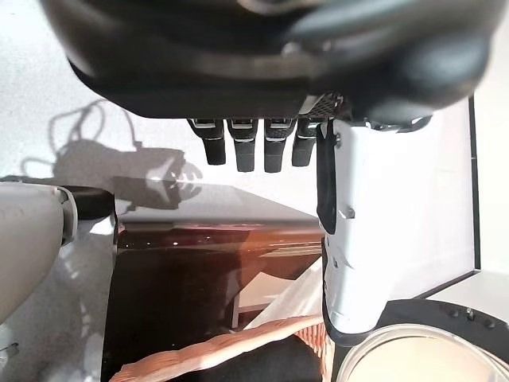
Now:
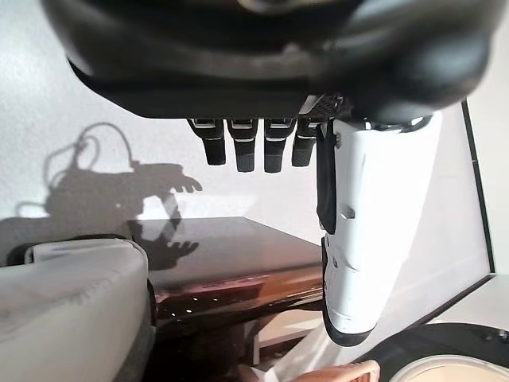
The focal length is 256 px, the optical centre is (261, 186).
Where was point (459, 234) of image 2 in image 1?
[447, 226]
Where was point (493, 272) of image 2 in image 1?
[478, 268]
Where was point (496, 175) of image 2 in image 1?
[492, 172]
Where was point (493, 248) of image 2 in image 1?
[480, 244]
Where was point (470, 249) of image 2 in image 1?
[456, 242]
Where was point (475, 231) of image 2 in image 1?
[464, 225]
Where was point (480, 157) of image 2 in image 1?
[479, 153]
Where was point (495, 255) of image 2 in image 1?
[481, 251]
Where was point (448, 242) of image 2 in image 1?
[435, 233]
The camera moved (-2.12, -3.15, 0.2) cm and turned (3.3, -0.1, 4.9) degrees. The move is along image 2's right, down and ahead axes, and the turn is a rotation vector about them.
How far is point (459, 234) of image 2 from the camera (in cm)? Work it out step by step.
Match in image 1: (447, 226)
Lens distortion: small
With the camera's turn undone = (447, 226) rotated by (-3.3, 0.1, -4.9) degrees = (453, 225)
Parallax in y = 225 − 234 = -9 px, too small to triangulate
Depth by eye ≈ 94.3 cm
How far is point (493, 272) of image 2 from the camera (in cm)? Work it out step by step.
Match in image 1: (478, 268)
Lens distortion: small
With the camera's turn undone = (478, 268) rotated by (-3.3, 0.1, -4.9) degrees = (490, 265)
Parallax in y = 265 − 272 = -7 px, too small to triangulate
Depth by eye ≈ 106.4 cm
